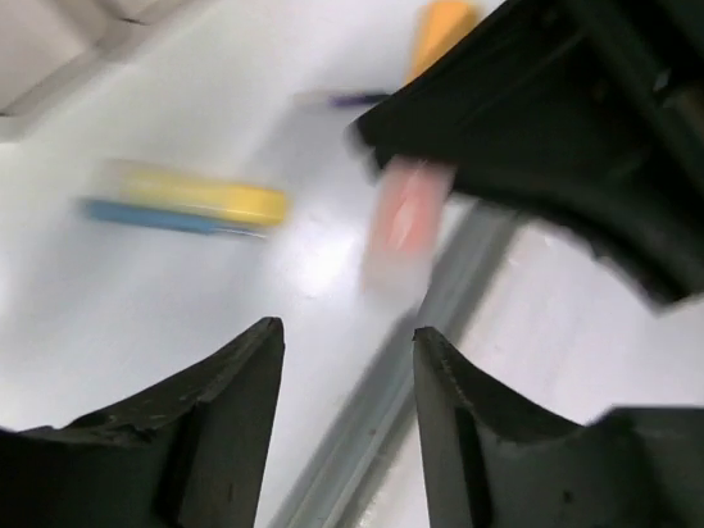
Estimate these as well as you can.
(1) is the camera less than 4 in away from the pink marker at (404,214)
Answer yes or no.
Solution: no
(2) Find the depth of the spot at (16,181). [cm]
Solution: 27.5 cm
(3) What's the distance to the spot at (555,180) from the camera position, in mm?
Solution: 147 mm
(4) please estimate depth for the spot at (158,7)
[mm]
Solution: 316 mm
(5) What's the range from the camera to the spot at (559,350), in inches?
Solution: 20.8 in
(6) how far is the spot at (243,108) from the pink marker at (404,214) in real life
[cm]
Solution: 21.8 cm
